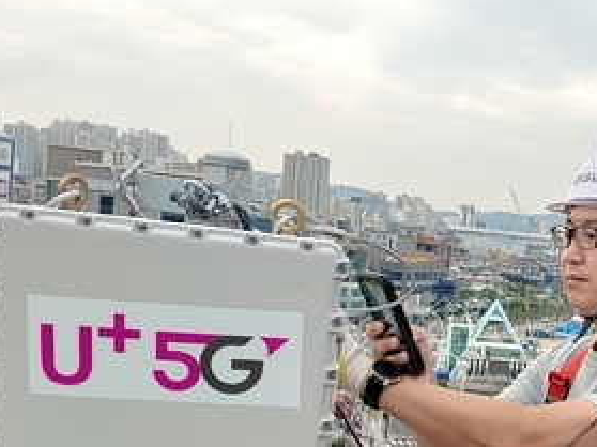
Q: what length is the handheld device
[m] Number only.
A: 0.17
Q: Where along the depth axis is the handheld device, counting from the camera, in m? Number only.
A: 2.25
